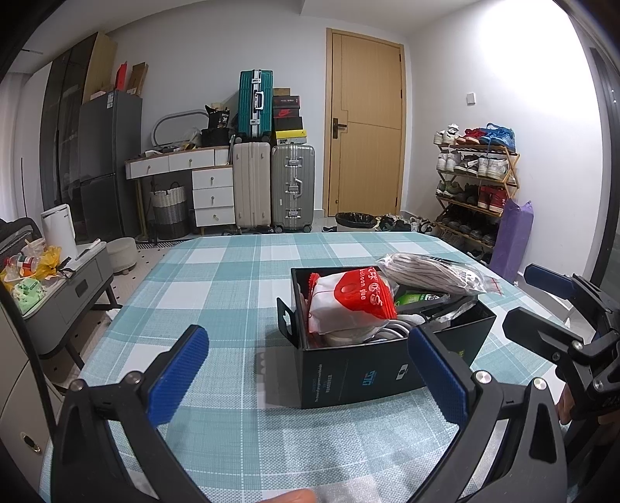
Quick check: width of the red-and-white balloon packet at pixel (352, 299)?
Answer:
59 millimeters
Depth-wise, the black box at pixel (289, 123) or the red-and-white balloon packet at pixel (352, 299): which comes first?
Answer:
the red-and-white balloon packet
